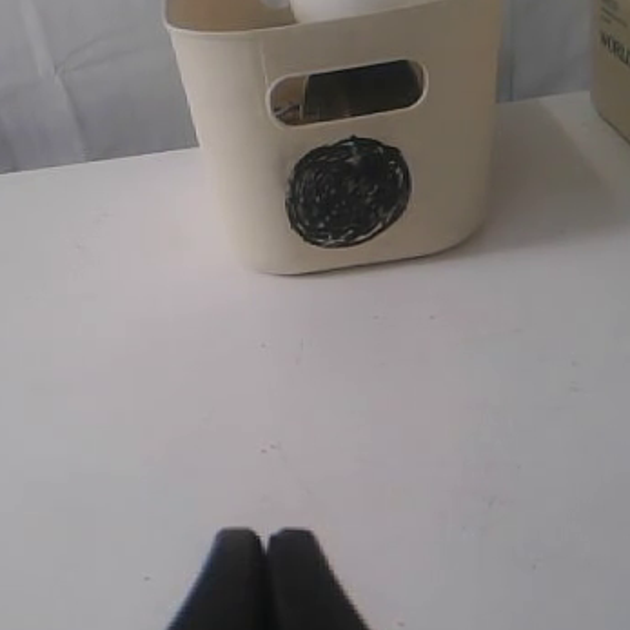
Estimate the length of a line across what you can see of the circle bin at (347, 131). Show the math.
Actual size ≈ 15.9 cm
Opposite edges: (193, 117), (494, 117)
Size in the image = 494 − 193 = 301 px
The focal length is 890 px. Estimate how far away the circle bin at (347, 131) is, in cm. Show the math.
Depth = focal length × actual size ÷ size in the image = 890 × 15.9 ÷ 301 = 47.0 cm
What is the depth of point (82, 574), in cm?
34.9
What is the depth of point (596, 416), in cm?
38.2
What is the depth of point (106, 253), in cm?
58.0
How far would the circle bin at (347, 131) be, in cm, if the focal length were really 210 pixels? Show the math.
Depth = focal length × actual size ÷ size in the image = 210 × 15.9 ÷ 301 = 11.1 cm
